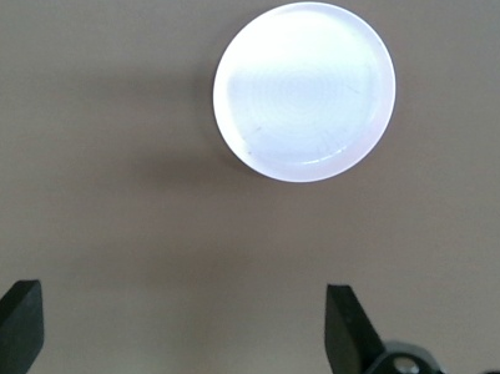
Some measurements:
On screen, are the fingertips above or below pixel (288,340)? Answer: Above.
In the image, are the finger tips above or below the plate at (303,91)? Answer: Below.
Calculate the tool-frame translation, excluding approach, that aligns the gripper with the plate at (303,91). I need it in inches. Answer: Right by 3.9 in and up by 2.0 in.
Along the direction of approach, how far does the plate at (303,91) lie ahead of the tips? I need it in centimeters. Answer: 33.9 cm.
